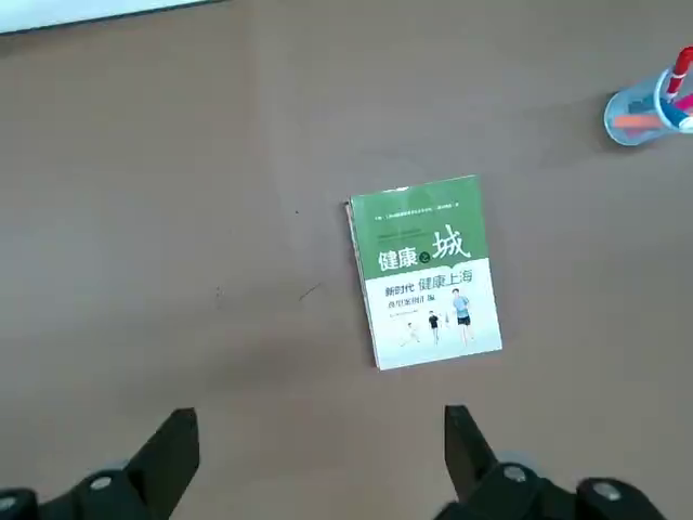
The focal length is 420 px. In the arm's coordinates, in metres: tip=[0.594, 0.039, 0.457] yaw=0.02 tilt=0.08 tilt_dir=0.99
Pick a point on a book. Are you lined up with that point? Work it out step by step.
Book: pixel (417, 235)
Spot straight below the gripper: (328, 285)
Gap right in the image ≈ 0.119 m
Gap up in the image ≈ 0.069 m
Image right, in the arm's axes = (cos(yaw), sin(yaw)) = (cos(0.02), sin(0.02)) = (1.000, 0.020)
Image up, in the arm's axes = (-sin(yaw), cos(yaw)) = (-0.020, 1.000)
Move = gap right × image right + gap up × image up = 0.119 × (1.000, 0.020) + 0.069 × (-0.020, 1.000) = (0.118, 0.071) m
Goal = tip + move = (0.594, 0.039) + (0.118, 0.071) = (0.712, 0.110) m
Length of the move = √(0.118² + 0.071²) = 0.138 m
Lined up (within 0.02 m)? 0.138 ≥ 0.02, so no
